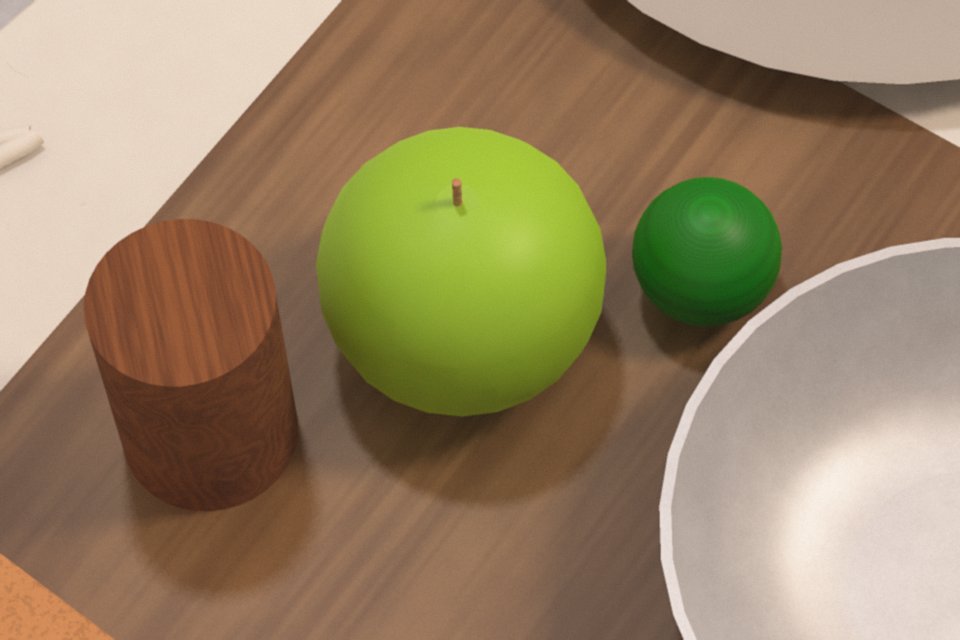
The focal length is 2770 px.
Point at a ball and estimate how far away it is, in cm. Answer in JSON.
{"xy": [707, 251], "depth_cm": 77.2}
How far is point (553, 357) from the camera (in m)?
0.753
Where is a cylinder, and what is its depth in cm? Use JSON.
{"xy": [193, 363], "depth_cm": 71.7}
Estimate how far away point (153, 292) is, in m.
0.728
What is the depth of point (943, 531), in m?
0.769
